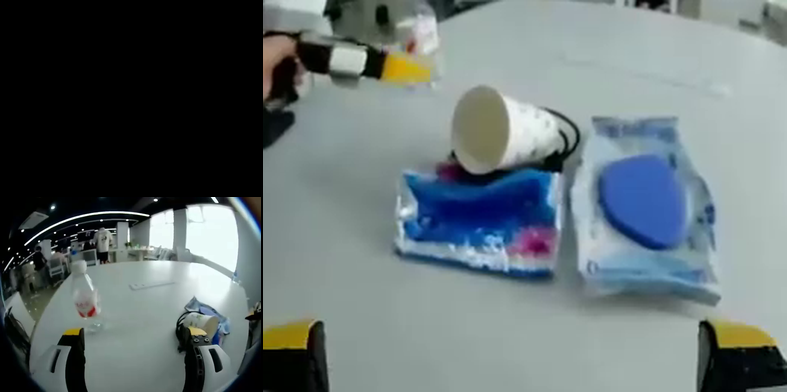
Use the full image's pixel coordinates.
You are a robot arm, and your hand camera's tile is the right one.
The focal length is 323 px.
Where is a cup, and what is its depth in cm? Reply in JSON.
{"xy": [503, 130], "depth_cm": 24.3}
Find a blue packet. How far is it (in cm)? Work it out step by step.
Location: (477, 221)
Opposite edges: (395, 216), (559, 225)
Size in pixels = sqrt((559 - 395)^2 + (225 - 216)^2) = 164 px
Physical size ≈ 13.1 cm
Distance = focal length * physical size / size in pixels = 323 * 13.1 / 164 = 25.8 cm
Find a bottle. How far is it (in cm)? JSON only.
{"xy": [417, 18], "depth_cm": 40.1}
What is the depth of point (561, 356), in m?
0.18
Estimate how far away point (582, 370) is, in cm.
17.0
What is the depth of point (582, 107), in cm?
39.7
